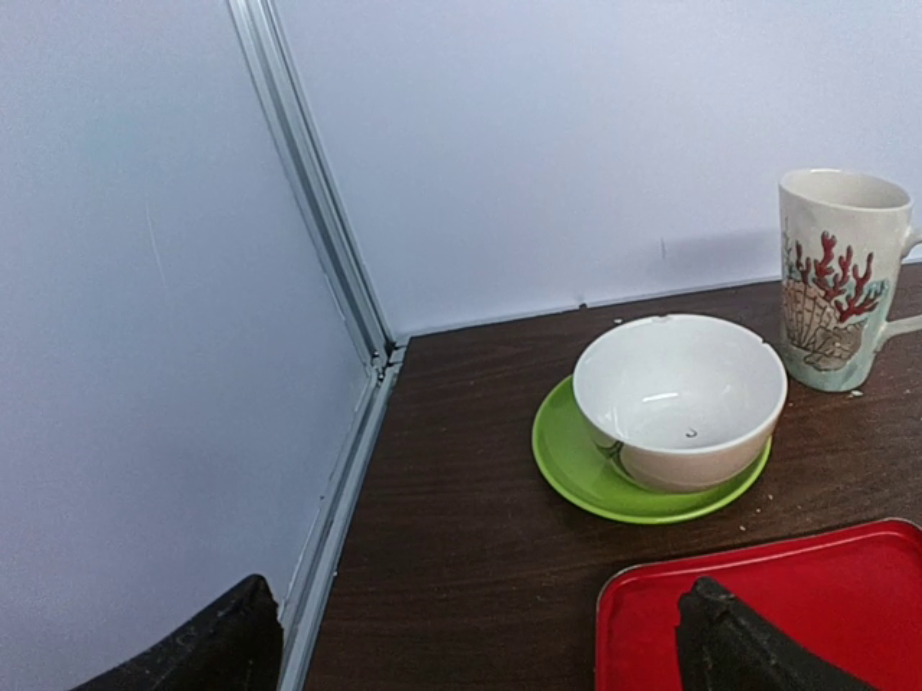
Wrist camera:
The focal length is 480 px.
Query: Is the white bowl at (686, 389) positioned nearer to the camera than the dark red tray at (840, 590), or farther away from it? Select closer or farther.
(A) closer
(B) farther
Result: (B) farther
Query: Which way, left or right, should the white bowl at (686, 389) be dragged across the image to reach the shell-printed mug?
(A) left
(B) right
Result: (B) right
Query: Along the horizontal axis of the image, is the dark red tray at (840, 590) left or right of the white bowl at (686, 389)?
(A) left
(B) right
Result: (B) right
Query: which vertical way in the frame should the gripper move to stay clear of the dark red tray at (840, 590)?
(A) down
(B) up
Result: (B) up
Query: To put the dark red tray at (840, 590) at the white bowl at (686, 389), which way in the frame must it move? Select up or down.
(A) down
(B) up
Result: (B) up
